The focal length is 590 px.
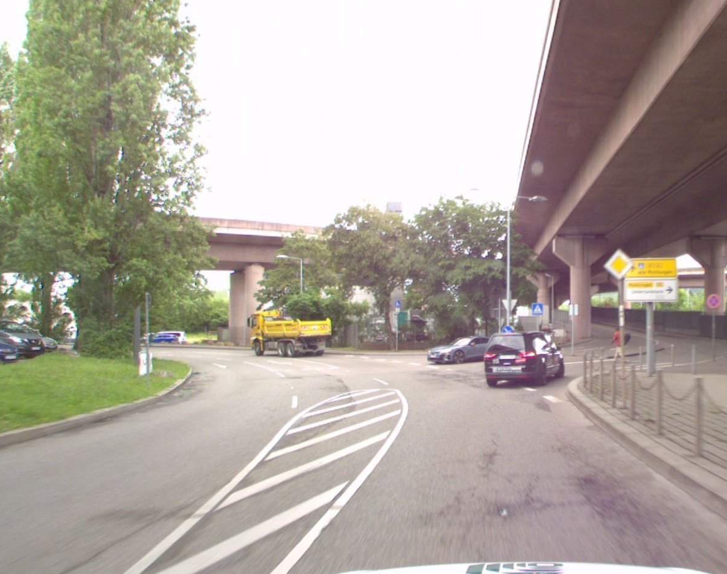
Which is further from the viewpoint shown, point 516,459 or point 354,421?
point 354,421

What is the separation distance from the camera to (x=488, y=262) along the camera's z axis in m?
43.9

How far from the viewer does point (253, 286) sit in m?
70.7

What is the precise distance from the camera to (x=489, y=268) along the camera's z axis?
1934 inches

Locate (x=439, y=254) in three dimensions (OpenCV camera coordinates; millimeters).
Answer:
(6168, -2462, 46478)

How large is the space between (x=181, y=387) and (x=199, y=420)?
34.4ft

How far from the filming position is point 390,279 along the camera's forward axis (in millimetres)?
48323

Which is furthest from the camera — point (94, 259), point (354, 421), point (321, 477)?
point (94, 259)

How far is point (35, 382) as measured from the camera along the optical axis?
18199mm

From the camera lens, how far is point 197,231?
38.4 meters

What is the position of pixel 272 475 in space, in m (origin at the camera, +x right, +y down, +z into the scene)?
(-1.02, 2.24, 7.40)

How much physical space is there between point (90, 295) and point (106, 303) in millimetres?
828

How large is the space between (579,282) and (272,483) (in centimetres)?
5296

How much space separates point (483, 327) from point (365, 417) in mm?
44659

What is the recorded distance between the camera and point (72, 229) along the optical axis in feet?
115

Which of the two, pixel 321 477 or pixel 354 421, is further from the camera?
pixel 354 421

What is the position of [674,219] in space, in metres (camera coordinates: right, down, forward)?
(32.96, -7.42, 58.29)

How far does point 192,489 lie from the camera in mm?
7042

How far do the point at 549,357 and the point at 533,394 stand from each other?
3502 millimetres

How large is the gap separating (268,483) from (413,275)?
4209cm

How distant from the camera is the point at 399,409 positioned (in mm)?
13402

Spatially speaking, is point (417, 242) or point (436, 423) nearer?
point (436, 423)

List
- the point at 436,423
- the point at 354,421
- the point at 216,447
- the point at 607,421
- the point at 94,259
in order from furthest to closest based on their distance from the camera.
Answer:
the point at 94,259 → the point at 354,421 → the point at 436,423 → the point at 216,447 → the point at 607,421
